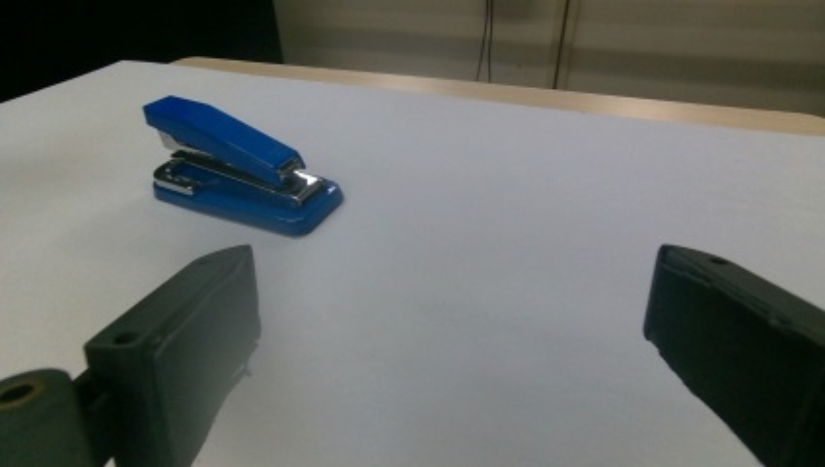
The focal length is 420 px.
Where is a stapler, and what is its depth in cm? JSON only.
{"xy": [236, 178], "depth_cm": 26.1}
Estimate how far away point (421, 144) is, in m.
0.328
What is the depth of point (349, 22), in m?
1.490
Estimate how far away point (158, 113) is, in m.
0.263
